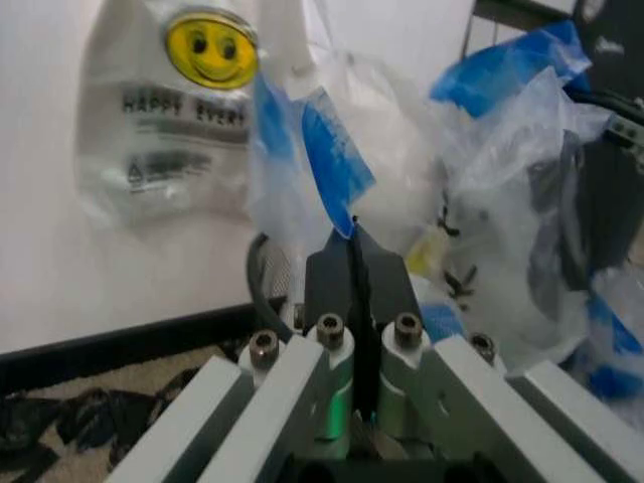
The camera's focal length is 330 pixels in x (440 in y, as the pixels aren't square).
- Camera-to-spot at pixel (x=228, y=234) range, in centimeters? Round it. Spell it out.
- forty-nine centimetres
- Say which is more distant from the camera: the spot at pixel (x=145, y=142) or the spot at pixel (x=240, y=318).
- the spot at pixel (x=240, y=318)
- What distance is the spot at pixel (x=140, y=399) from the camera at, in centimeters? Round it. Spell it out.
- forty-six centimetres
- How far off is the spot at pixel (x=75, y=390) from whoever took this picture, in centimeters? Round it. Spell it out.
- forty-five centimetres
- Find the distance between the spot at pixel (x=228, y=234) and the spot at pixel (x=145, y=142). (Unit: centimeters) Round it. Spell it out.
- fifteen centimetres
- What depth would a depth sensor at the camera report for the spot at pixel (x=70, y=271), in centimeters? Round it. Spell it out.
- thirty-nine centimetres
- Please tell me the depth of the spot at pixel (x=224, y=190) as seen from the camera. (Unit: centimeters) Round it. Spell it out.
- forty-four centimetres
